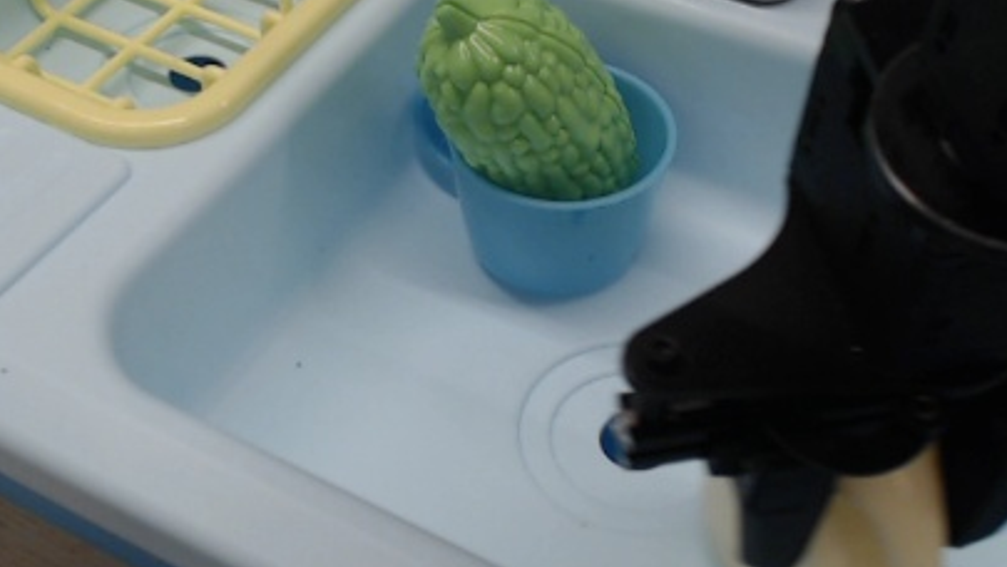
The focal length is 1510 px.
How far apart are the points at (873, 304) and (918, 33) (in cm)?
4.2
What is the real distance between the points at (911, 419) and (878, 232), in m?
0.050
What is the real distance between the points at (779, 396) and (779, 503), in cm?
2.1
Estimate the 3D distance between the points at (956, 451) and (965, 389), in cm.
5.5
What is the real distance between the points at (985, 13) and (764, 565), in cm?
12.6
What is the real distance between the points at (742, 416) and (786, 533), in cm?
2.9
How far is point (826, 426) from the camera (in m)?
0.250
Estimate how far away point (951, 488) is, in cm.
29.1
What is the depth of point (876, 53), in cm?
21.8
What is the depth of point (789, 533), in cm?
26.6
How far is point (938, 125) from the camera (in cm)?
20.7
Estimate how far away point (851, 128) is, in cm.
22.9
